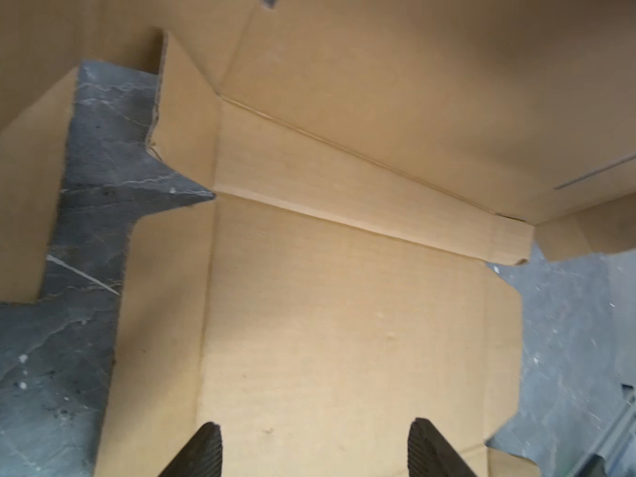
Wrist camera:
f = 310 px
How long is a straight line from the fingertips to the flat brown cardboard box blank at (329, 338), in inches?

~4 in.

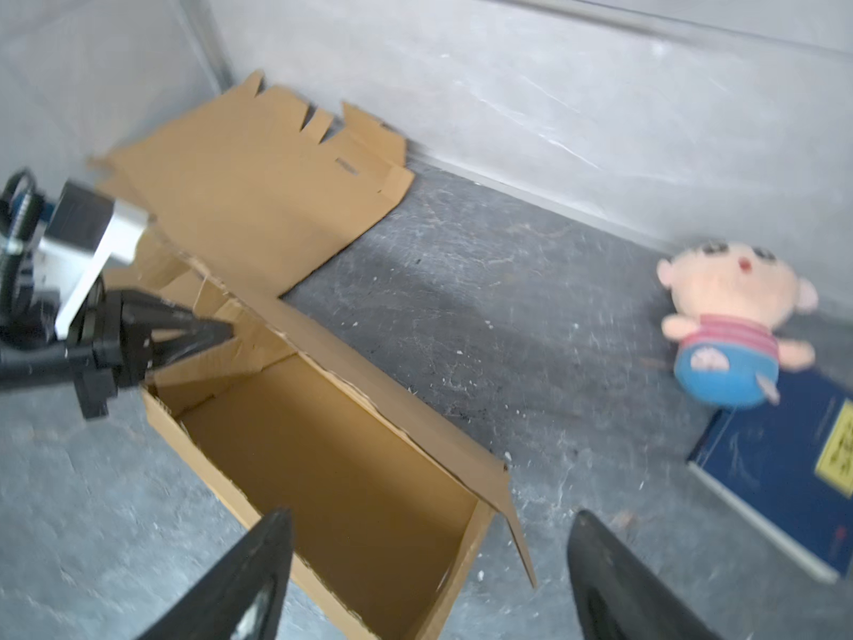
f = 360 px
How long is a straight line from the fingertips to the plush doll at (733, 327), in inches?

~16 in.

